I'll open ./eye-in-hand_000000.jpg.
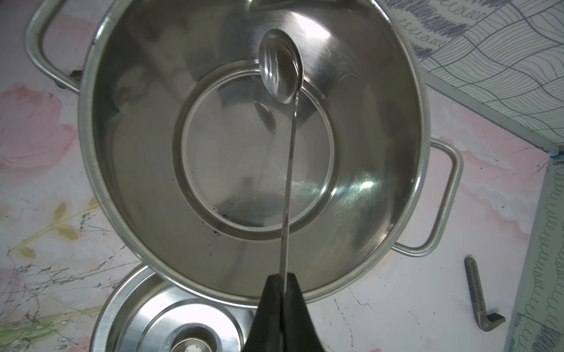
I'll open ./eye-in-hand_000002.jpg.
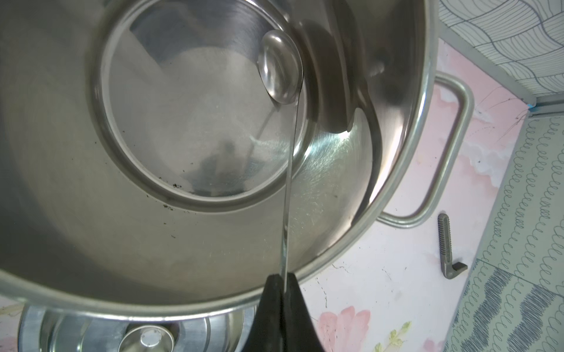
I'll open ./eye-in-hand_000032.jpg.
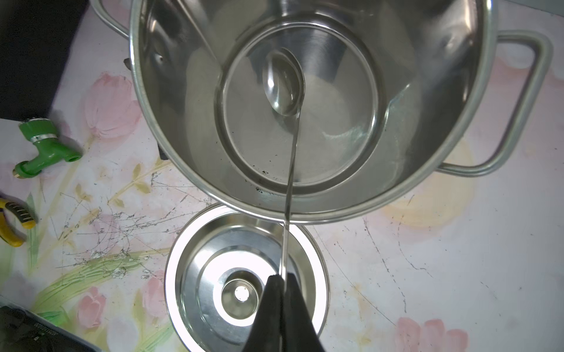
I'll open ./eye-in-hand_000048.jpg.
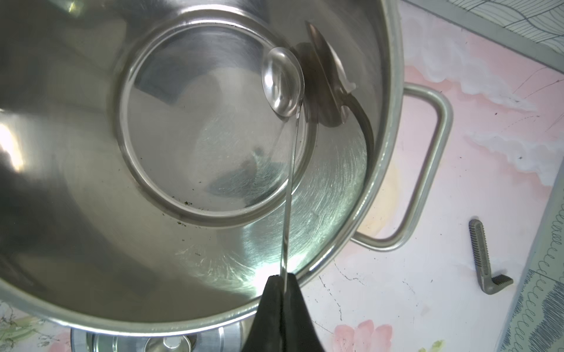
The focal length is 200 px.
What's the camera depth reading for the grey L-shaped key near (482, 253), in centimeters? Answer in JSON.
{"value_cm": 32.1}
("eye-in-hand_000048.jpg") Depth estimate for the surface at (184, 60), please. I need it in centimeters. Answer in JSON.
{"value_cm": 25.3}
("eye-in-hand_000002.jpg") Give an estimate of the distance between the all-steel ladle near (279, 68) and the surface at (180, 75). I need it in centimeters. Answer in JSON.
{"value_cm": 11.8}
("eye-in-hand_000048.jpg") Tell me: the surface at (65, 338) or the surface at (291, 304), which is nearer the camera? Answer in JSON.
{"value": "surface at (291, 304)"}
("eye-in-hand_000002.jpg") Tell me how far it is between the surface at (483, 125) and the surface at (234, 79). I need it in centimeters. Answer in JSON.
{"value_cm": 46.1}
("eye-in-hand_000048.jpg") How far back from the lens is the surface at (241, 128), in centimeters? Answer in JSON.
{"value_cm": 26.9}
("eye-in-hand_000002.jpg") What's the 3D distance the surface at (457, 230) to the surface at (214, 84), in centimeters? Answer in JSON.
{"value_cm": 49.2}
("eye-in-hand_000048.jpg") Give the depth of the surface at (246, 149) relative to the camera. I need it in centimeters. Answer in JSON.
{"value_cm": 27.2}
